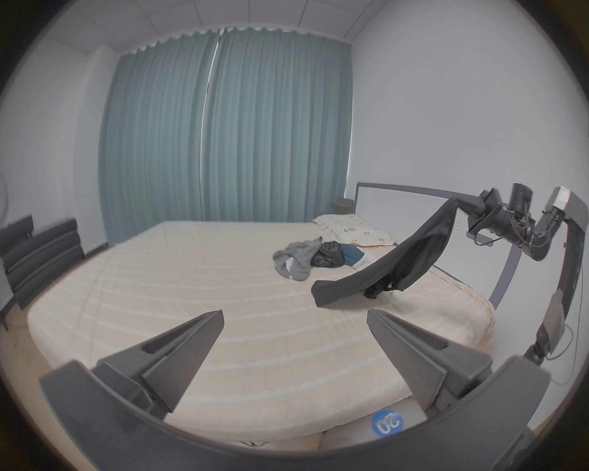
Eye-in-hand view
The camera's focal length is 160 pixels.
Q1. the depth at the spot at (x=367, y=350)? Answer in a sentence.
A1. The range from the camera to the spot at (x=367, y=350) is 1.1 feet.

Q2. For the log: distance between the spot at (x=297, y=285) and the spot at (x=367, y=350)? Answer in a sentence.
A2. The actual distance between the spot at (x=297, y=285) and the spot at (x=367, y=350) is close to 1.1 feet.

Q3. Find the distance between the spot at (x=375, y=161) and the spot at (x=286, y=90). Reply in plain English.
A3. Straight-line distance, the spot at (x=375, y=161) to the spot at (x=286, y=90): 4.1 feet.

Q4. How much extra distance from the camera does the spot at (x=286, y=90) have compared with the spot at (x=297, y=285)? Answer in a sentence.
A4. The depth of the spot at (x=286, y=90) exceeds that of the spot at (x=297, y=285) by 2.6 feet.

Q5. Let me know the depth of the spot at (x=344, y=108). Answer in a sentence.
A5. The distance from the camera to the spot at (x=344, y=108) is 5.1 feet.

Q6. Is the spot at (x=204, y=216) or the spot at (x=375, y=161) the nearer one? Answer in a sentence.
A6. Of the spot at (x=375, y=161) and the spot at (x=204, y=216), the one nearer the lens is the spot at (x=375, y=161).

Q7. How much distance separates the camera from the spot at (x=250, y=131)? Answer in a sentence.
A7. The distance between the camera and the spot at (x=250, y=131) comes out to 4.9 feet.

